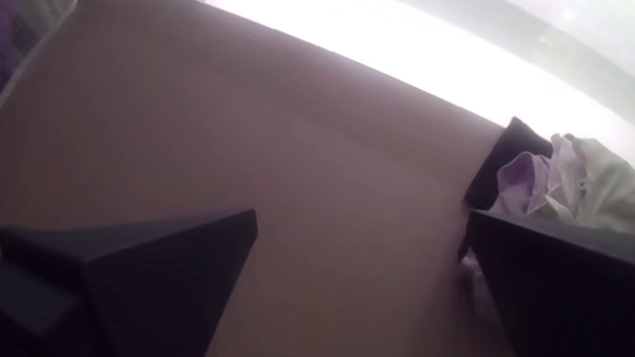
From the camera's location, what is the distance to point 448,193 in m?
0.445

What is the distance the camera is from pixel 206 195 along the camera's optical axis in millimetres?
448

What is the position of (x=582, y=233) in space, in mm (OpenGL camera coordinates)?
(56, -14, -58)

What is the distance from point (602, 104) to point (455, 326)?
461 millimetres

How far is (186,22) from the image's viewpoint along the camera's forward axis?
0.543 meters

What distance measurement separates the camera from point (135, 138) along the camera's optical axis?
1.554 ft

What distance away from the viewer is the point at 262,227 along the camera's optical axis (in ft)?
1.427

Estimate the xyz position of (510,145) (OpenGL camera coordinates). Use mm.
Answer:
(287, 43, -458)

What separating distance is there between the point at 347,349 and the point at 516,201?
273 mm

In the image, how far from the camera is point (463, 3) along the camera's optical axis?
0.448 metres

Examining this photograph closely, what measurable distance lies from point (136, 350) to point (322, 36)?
70.4 centimetres

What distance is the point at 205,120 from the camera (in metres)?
0.482

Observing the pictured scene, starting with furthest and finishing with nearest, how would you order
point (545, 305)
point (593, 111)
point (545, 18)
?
point (593, 111)
point (545, 18)
point (545, 305)

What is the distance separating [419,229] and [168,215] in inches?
13.19

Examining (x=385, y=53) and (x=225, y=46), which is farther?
(x=385, y=53)

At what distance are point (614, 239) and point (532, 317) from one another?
0.028 metres

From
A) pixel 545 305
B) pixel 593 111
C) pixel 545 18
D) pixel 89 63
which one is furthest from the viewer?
pixel 89 63

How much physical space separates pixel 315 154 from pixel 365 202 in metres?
0.092

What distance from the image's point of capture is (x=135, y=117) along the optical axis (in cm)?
48.5

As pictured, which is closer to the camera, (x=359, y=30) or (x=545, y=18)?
(x=545, y=18)

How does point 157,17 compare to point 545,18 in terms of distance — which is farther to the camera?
point 157,17

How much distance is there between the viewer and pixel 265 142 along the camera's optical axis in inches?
18.54

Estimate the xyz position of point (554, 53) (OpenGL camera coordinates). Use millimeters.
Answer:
(376, 192, -429)
